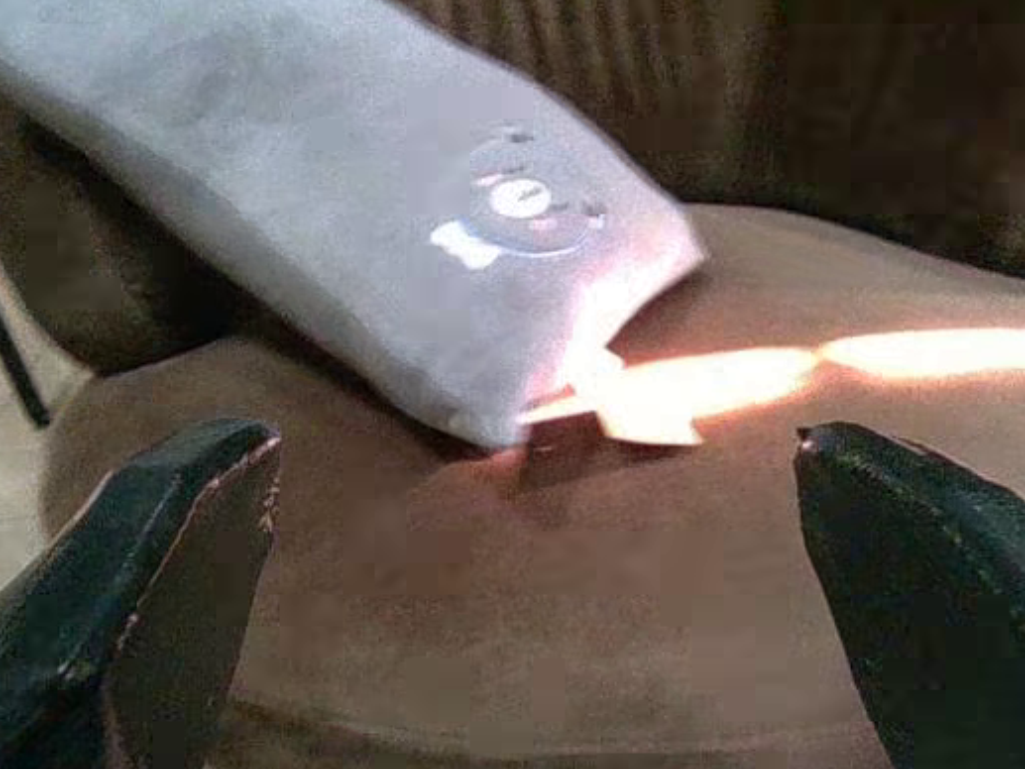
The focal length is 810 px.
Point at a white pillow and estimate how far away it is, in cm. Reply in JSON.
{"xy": [294, 155], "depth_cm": 40.8}
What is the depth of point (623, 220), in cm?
43.3
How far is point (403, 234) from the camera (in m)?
0.379
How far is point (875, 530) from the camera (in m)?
0.084
